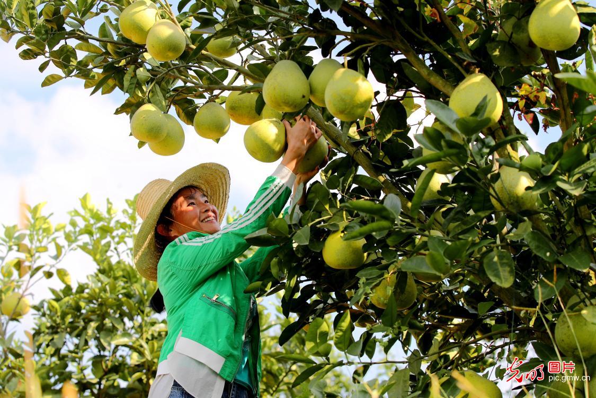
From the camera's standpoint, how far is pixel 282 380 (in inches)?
165

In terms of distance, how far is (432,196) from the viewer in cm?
189

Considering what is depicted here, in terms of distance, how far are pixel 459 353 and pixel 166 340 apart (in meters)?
1.01

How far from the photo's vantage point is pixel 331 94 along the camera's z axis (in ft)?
5.39

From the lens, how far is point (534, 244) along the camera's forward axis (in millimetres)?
1435

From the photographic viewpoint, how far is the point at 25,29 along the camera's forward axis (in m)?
2.40

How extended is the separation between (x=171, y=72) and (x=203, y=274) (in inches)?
30.9

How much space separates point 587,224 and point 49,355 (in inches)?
147

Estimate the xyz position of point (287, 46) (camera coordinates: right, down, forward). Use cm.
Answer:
(-3, -47, 198)

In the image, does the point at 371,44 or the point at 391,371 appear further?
the point at 391,371

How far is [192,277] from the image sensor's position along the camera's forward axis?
7.29 feet

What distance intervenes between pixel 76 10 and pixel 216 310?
1.25 metres

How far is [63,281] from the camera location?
4559 millimetres

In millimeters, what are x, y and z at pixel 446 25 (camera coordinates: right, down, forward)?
(434, -508, 1876)

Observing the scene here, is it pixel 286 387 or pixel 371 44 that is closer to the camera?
pixel 371 44

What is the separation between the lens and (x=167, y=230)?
2740mm

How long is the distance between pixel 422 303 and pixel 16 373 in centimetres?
317

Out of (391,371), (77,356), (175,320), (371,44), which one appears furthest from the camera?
(391,371)

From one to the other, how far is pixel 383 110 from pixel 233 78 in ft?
2.13

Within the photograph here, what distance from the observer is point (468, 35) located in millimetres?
2211

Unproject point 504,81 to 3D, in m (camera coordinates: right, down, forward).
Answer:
(0.60, -0.34, 1.86)

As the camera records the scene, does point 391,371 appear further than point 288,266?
Yes

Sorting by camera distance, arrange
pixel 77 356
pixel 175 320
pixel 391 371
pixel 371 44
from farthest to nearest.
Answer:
1. pixel 391 371
2. pixel 77 356
3. pixel 175 320
4. pixel 371 44
